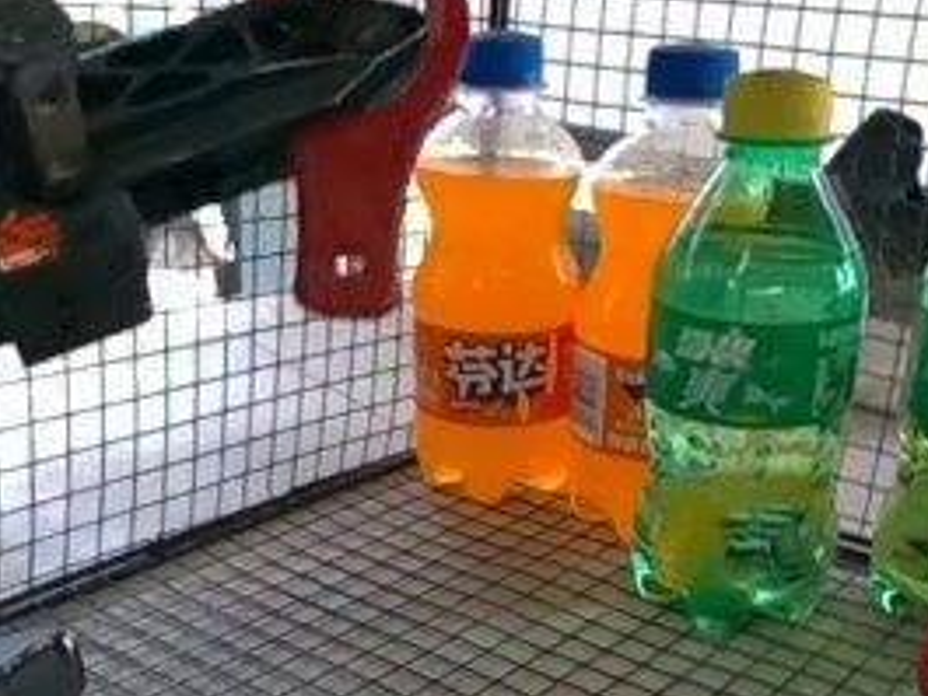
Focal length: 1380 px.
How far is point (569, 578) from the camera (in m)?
0.435
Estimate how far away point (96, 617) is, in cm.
39.9
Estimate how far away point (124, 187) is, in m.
0.247
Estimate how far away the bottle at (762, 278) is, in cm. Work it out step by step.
True span ≈ 15.8 cm
Endpoints: (716, 635), (790, 73)
Span in the image = √((790 − 716)² + (635 − 73)²) = 567 px
Depth = focal length × true span ÷ span in the image = 1380 × 15.8 ÷ 567 = 38.5 cm
